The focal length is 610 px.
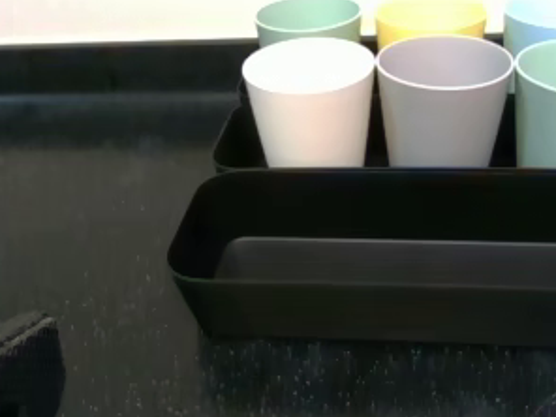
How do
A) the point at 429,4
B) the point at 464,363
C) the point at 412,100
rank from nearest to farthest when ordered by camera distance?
the point at 464,363, the point at 412,100, the point at 429,4

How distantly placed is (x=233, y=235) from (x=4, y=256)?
0.457 feet

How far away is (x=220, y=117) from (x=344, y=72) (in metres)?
0.144

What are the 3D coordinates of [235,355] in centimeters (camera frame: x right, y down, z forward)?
(-1.9, 7.0, 29.5)

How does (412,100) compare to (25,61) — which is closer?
(412,100)

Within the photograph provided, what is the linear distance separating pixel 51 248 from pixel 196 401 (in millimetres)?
156

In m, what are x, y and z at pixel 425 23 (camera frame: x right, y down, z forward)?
(0.119, -0.148, 0.474)

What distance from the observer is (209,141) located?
46.8cm

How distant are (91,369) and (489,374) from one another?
0.610 ft

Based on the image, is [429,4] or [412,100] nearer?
[412,100]

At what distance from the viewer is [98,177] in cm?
44.2

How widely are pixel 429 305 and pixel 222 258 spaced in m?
0.134

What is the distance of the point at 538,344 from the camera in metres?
0.270

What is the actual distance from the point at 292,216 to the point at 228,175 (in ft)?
0.149

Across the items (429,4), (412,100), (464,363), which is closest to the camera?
(464,363)

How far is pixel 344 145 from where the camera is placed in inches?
14.22

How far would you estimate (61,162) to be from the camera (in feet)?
1.530

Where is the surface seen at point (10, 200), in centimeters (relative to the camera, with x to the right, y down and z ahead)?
(-18.3, -0.6, 43.1)

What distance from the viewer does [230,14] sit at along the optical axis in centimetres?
51.7

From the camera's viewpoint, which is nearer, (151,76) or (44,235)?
(44,235)

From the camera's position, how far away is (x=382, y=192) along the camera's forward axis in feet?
1.123

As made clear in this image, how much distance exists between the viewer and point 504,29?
16.53 inches

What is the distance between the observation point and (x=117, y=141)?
48.3 cm
